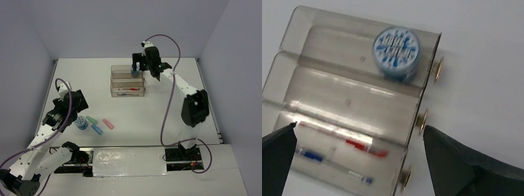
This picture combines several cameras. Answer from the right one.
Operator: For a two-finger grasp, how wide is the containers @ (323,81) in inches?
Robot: 10.4
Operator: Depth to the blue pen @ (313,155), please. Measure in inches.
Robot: 14.0
